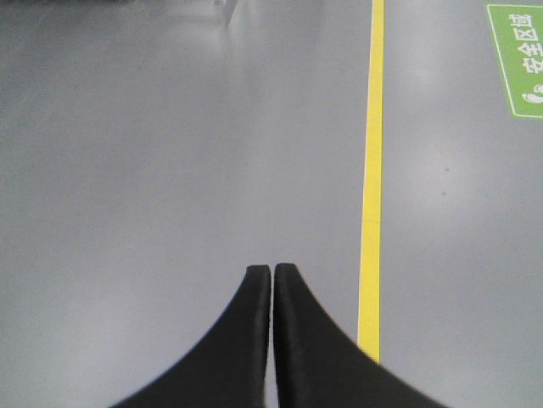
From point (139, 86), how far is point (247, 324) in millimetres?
1827

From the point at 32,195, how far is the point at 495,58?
1.856m

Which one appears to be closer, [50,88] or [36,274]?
[36,274]

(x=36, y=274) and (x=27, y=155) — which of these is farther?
(x=27, y=155)

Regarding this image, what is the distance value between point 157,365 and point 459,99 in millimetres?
1394

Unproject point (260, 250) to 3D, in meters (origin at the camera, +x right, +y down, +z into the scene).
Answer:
(-0.028, 0.184, 1.261)

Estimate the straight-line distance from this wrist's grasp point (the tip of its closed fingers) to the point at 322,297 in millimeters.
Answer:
1085

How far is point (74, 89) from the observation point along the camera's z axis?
1.778 metres

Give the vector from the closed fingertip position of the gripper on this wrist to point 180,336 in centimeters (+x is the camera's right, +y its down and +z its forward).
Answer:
(-23.5, 35.8, 99.4)

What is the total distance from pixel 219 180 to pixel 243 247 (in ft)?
0.919

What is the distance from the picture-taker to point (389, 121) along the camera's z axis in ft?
5.131

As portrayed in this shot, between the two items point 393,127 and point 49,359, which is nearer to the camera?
point 49,359

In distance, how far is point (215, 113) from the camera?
164.2 centimetres

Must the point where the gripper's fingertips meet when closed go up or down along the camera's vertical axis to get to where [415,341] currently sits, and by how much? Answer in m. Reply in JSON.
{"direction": "down", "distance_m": 0.358}

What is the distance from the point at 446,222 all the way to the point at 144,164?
102.3cm

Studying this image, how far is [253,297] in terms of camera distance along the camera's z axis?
3.76 inches

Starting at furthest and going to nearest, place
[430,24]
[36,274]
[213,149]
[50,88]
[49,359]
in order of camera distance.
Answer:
[430,24], [50,88], [213,149], [36,274], [49,359]

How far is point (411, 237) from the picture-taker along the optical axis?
1262 millimetres

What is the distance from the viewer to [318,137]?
1.533 meters

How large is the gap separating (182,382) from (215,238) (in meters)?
1.240

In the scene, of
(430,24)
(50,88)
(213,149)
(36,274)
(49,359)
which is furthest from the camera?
(430,24)

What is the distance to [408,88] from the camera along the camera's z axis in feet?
5.478

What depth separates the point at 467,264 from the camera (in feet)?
3.937

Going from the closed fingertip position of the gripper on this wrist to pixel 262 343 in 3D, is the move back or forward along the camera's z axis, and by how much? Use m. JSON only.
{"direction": "back", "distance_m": 0.043}

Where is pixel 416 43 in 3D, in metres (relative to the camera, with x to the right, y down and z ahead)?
(0.639, -0.632, 1.844)

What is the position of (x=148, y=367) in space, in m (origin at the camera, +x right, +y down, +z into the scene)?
(-0.306, 0.451, 1.070)

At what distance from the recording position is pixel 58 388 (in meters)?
1.051
